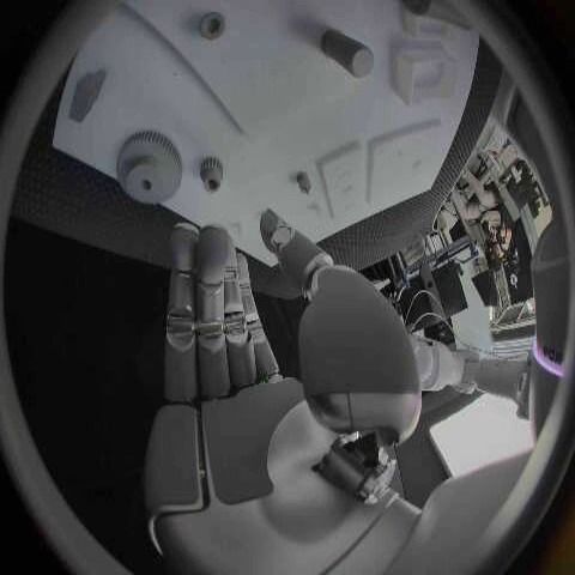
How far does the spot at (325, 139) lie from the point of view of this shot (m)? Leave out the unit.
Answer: 0.132
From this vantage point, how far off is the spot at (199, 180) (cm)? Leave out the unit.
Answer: 13.6
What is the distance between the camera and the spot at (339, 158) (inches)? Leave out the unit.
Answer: 5.9
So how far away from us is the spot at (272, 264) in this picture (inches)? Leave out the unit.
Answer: 14.4
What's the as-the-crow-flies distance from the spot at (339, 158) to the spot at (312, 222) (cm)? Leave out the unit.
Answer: 11.5
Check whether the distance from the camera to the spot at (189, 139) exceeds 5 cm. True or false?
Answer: true
